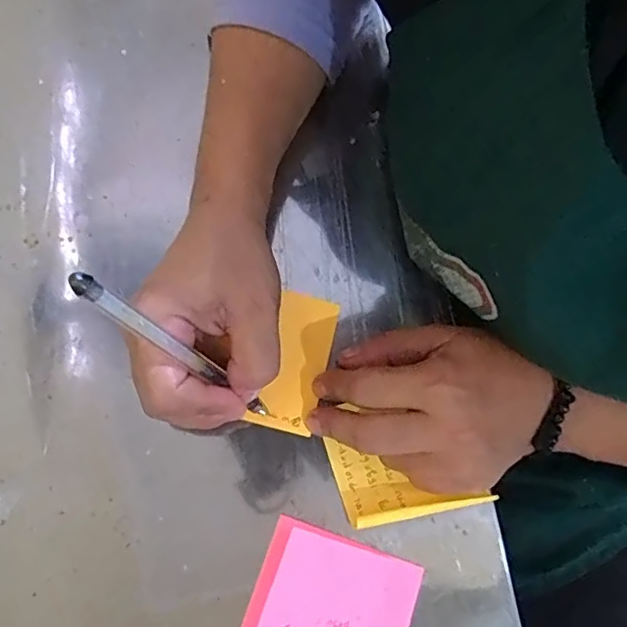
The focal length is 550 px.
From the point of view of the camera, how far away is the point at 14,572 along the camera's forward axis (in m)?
0.27

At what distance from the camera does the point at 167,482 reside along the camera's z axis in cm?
28.6

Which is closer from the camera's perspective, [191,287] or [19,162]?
[191,287]

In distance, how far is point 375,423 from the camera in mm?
259

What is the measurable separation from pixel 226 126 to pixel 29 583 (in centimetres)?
24.9

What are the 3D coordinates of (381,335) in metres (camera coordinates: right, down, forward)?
(0.037, 0.012, 0.299)

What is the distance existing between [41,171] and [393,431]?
25.1 centimetres

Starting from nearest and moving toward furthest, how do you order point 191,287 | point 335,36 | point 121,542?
point 191,287 → point 121,542 → point 335,36

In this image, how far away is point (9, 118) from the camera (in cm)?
33.7

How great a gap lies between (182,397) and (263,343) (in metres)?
0.04

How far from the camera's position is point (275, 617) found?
0.25 meters

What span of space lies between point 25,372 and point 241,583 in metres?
0.16

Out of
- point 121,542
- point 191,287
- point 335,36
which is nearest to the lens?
point 191,287

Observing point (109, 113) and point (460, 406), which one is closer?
point (460, 406)

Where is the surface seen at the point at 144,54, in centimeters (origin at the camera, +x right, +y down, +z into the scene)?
(-10.7, -16.4, 35.0)

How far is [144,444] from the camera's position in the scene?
0.945 ft

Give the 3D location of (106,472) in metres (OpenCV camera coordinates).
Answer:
(-0.108, 0.083, 0.283)

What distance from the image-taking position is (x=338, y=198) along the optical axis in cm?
33.6

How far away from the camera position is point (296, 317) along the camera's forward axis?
0.31 metres

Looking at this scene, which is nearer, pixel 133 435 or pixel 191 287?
pixel 191 287

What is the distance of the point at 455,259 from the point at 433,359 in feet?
0.16

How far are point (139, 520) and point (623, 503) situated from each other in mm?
335

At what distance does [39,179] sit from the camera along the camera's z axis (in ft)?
1.06
